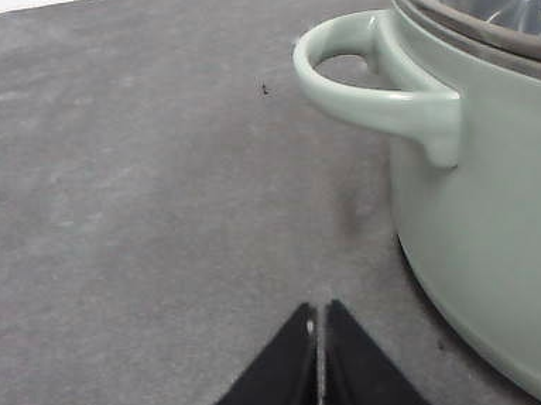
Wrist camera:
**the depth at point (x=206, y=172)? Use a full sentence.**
Point (x=206, y=172) appears at a camera distance of 40.1 centimeters.

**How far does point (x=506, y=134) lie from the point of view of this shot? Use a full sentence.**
The distance between the lens and point (x=506, y=134) is 16.2 centimeters.

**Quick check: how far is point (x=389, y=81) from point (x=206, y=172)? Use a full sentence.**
A straight line from point (x=389, y=81) to point (x=206, y=172) would be 20.8 centimeters long.

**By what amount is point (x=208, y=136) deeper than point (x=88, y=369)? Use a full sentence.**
How much farther point (x=208, y=136) is than point (x=88, y=369) from the camera: 14.5 centimeters.

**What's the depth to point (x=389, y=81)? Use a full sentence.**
In this image, the depth of point (x=389, y=81) is roughly 21.0 centimeters.

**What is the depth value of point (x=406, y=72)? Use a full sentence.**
The photo places point (x=406, y=72) at a depth of 19.4 centimeters.

